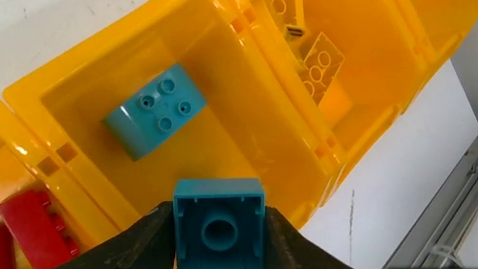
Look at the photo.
Suppose a laser rangefinder on the camera measures both. Which reflection returns later, the teal-blue brick at (218,237) or the teal brick at (154,111)? Format: JSON
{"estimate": "the teal brick"}

If the camera may only move in a straight line, which of the teal-blue brick at (218,237) or the teal brick at (154,111) is the shorter trip to bump? Format: JSON
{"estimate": "the teal-blue brick"}

Which side of the teal brick at (154,111) would you tap to send it toward the middle of the picture, right or left? Format: JSON
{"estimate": "left"}

After mirroring the image left-to-right, which would appear higher, the teal-blue brick at (218,237) or the teal brick at (154,111)? Format: JSON
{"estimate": "the teal brick"}

